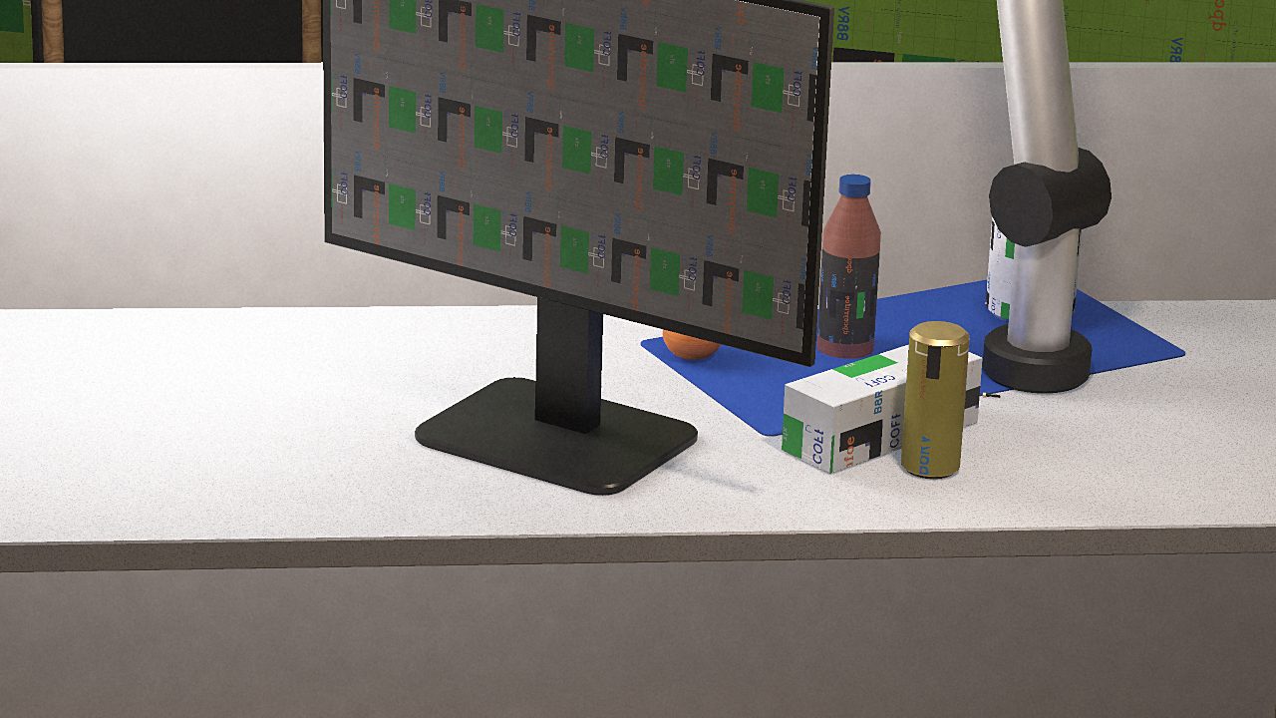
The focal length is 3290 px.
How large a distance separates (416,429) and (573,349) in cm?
16.2

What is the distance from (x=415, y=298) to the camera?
363.3cm

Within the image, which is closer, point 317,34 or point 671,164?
point 671,164

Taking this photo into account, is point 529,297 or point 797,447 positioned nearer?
point 797,447

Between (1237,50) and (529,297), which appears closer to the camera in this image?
(529,297)

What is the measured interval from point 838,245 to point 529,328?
32.2 centimetres

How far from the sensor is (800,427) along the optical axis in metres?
2.952

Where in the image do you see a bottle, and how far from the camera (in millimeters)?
[849,273], 3152 millimeters

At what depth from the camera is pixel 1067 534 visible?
2855 millimetres

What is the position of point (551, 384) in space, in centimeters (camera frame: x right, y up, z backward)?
(-7.8, -2.3, -298.3)

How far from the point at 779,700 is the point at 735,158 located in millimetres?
1229

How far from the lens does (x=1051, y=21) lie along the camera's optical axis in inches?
119.43

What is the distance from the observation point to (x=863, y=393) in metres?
2.941

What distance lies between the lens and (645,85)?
281.3 centimetres

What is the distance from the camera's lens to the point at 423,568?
148.09 inches

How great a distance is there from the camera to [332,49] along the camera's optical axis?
9.781ft

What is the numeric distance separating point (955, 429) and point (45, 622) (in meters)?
1.283

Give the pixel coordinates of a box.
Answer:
[856,410]

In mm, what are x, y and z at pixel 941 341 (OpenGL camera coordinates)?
(266, 15, -2885)
